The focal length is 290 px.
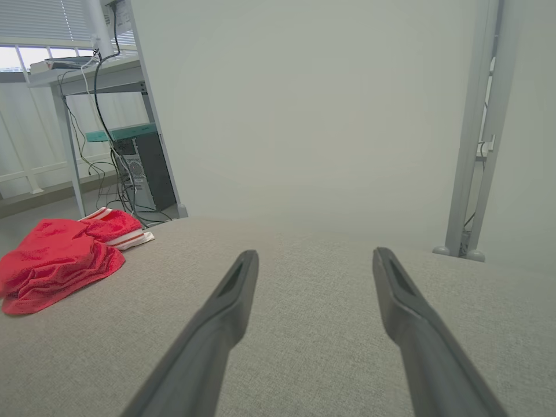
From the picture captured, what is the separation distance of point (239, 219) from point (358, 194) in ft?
1.49

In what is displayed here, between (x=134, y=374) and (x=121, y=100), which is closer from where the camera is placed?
(x=134, y=374)

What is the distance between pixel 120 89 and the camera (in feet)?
4.21

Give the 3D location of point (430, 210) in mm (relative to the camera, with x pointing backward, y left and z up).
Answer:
(-649, -361, -6)

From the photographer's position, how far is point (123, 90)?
1.32 meters

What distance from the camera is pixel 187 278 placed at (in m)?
0.40

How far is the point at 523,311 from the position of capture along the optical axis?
0.27 meters

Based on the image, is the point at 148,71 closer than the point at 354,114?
No

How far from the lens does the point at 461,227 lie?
2.053 feet

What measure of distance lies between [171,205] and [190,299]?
1.78m

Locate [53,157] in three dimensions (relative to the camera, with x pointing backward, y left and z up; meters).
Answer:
(-2.284, 1.672, 0.383)

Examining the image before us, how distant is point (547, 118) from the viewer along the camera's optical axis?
0.47 meters

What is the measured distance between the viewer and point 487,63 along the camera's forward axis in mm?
498

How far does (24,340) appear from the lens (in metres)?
0.33

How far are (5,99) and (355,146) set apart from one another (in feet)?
7.82

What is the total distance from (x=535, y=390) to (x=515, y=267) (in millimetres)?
522

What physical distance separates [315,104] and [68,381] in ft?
2.21

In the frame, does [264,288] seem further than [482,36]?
No

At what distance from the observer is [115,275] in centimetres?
43.5

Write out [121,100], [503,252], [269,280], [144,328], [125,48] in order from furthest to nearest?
1. [121,100]
2. [125,48]
3. [503,252]
4. [269,280]
5. [144,328]

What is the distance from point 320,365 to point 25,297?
0.38 meters

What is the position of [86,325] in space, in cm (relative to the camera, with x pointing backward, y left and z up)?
(-33.7, 21.2, -13.1)

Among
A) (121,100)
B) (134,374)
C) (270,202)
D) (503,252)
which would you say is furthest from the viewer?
(121,100)
